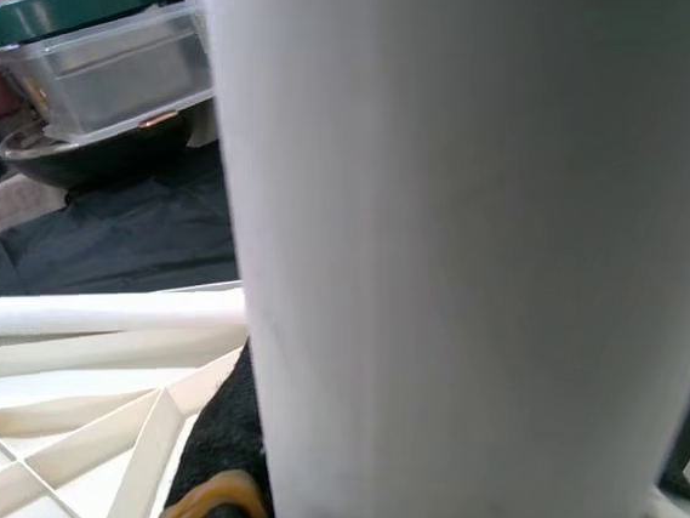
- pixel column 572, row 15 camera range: 4.1 cm.
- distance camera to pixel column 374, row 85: 4.7 cm.
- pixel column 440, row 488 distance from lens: 6.1 cm.
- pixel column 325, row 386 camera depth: 6.1 cm.
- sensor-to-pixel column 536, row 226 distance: 4.8 cm.
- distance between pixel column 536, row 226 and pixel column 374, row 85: 2.1 cm.
